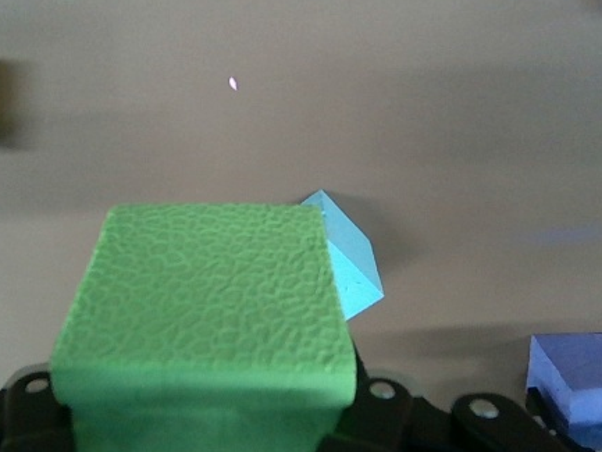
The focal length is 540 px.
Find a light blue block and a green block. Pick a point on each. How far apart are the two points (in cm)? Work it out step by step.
Light blue block: at (355, 269), depth: about 32.9 cm
Green block: at (203, 359), depth: about 10.6 cm
Offset in the image plane: about 7.8 cm
Depth offset = 32.9 - 10.6 = 22.3 cm
Straight-line distance = sqrt(offset in the image plane^2 + depth offset^2) = sqrt(7.8^2 + 22.3^2) = 23.6 cm
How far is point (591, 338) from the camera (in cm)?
41.8
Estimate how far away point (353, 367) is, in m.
0.11
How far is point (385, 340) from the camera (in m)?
0.43
